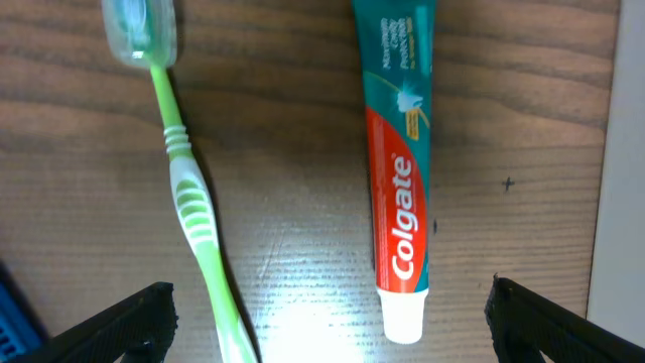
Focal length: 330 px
Q: Which side of the toothpaste at 395,23 is the inner side, facing the toothbrush at 139,19, in the image, right or left?
A: left
Q: From the viewpoint of someone facing the lens, which side is the toothbrush at 139,19 on when compared to the toothpaste at 395,23, left or right?
A: right
